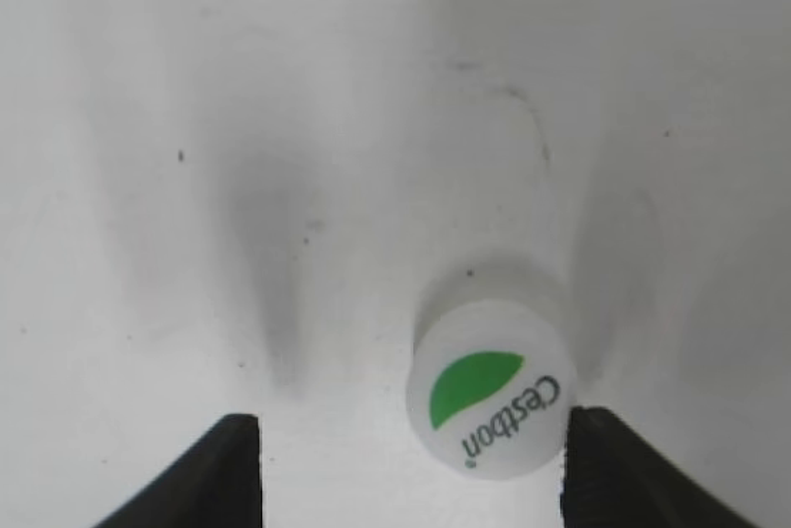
the cap measured width = 3 cm.
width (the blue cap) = Can't see any blue cap.
